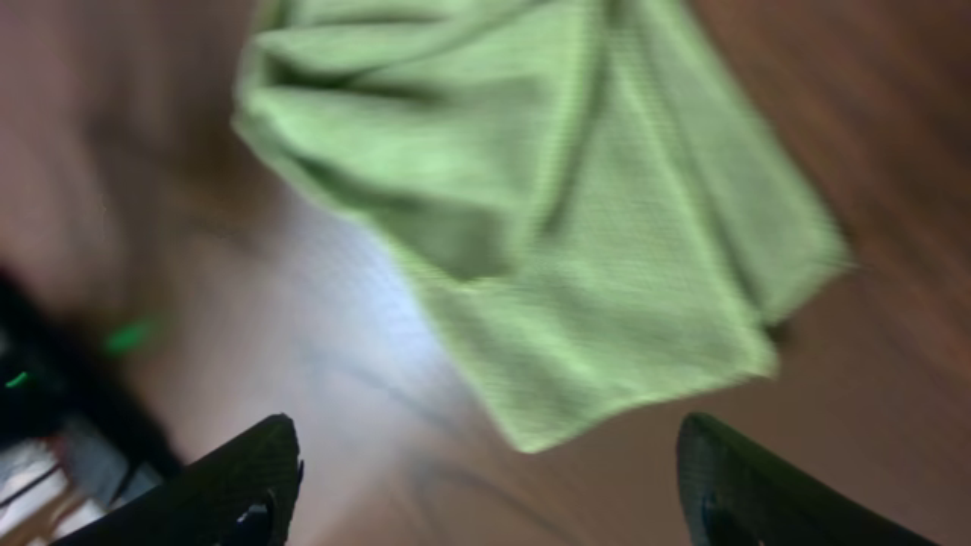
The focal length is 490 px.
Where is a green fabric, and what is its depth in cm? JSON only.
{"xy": [534, 134], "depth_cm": 21.1}
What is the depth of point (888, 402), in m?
0.194
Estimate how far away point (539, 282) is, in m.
0.230
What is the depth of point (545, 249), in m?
0.224
